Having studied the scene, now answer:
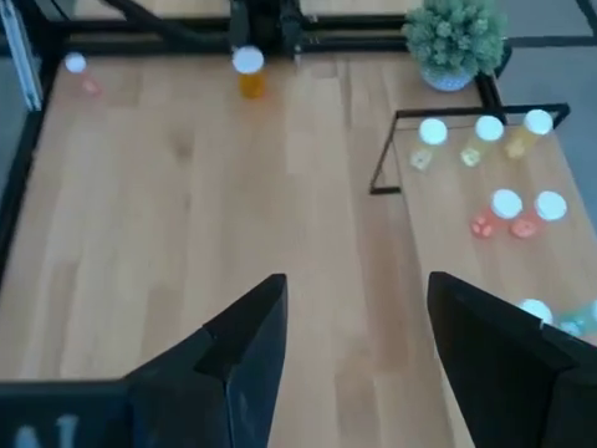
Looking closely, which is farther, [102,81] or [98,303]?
[102,81]

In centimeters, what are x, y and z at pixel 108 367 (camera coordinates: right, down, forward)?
(-23.0, 17.5, 49.6)

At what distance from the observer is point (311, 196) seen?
1.938ft

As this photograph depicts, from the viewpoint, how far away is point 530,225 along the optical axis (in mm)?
395

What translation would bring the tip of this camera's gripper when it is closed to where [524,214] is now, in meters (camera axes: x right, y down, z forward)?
(0.223, -0.028, 0.298)

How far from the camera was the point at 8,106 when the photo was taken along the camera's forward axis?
1.549 meters

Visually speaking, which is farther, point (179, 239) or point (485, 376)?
point (179, 239)

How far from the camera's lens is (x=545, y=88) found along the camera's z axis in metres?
1.711

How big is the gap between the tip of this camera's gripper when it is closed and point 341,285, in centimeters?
43.3

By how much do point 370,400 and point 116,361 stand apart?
1.025 ft

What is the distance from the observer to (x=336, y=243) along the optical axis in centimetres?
56.0

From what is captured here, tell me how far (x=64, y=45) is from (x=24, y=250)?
37.0 centimetres

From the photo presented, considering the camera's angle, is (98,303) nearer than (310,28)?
Yes

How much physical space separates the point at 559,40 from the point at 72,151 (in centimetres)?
218.3

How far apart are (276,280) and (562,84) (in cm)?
213.8

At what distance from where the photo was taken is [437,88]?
0.673 m

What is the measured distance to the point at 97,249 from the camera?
560 mm

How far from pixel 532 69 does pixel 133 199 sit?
6.241ft

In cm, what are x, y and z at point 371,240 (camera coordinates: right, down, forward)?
(10.4, 2.4, 56.0)

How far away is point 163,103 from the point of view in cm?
66.2

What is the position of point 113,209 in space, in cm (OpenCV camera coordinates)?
(-26.4, -2.1, 58.4)

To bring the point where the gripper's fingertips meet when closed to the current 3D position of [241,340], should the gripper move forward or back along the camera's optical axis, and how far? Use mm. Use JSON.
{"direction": "back", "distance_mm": 42}

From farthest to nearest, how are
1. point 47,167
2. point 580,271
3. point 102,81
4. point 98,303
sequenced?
1. point 102,81
2. point 47,167
3. point 98,303
4. point 580,271

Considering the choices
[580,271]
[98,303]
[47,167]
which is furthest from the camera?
[47,167]

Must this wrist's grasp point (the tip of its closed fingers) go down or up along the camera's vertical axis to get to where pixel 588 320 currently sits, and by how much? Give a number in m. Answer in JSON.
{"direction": "down", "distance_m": 0.067}

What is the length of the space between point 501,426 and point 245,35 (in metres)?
0.717

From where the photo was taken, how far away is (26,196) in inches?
23.41
